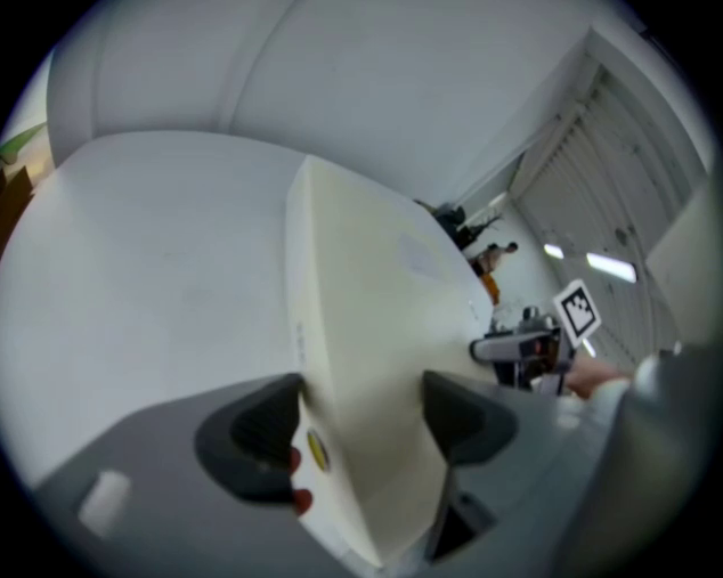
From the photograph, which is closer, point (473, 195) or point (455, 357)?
point (455, 357)

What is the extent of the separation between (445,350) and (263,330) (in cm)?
15.3

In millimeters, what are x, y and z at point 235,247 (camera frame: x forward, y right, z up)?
(149, -127, 42)

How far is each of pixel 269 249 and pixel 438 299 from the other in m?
0.176

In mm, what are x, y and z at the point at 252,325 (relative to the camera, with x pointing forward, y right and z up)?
(128, -91, -30)

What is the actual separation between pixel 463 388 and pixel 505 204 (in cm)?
529.3

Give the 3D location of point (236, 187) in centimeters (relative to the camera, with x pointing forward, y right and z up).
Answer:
(18.1, -16.7, 13.6)

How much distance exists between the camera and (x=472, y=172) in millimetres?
1044

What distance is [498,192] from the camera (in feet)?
8.933

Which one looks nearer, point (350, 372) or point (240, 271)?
point (350, 372)

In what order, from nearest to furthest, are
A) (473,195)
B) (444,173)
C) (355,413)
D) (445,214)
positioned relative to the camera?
1. (355,413)
2. (444,173)
3. (445,214)
4. (473,195)

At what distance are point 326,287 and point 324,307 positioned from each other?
0.035ft

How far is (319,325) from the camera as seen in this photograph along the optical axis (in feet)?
0.254

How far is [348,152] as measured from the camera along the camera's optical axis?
1.481 feet

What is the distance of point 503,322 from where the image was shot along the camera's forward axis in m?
3.951

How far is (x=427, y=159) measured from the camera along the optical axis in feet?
2.179

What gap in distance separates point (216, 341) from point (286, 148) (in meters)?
0.418

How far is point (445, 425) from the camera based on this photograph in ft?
0.194

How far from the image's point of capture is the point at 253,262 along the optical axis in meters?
0.155

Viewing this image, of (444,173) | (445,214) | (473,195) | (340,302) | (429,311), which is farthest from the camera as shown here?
(473,195)

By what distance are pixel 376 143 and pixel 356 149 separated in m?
0.080

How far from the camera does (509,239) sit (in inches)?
139.72

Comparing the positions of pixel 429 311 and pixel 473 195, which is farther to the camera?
pixel 473 195
